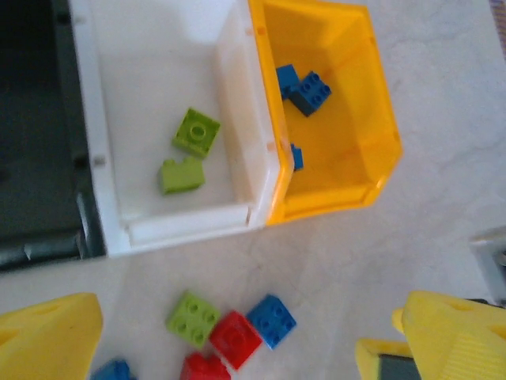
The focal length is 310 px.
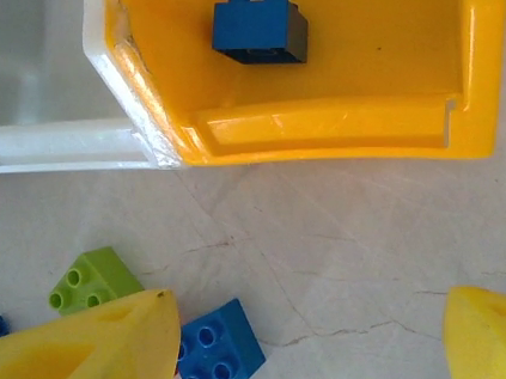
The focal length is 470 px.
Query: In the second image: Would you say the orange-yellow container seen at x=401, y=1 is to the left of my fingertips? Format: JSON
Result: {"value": false}
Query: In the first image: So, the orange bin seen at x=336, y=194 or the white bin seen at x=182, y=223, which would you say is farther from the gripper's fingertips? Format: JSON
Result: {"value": "orange bin"}
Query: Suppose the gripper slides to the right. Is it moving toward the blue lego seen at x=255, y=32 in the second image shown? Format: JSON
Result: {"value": false}
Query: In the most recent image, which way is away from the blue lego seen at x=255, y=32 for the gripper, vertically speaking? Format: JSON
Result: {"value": "down"}
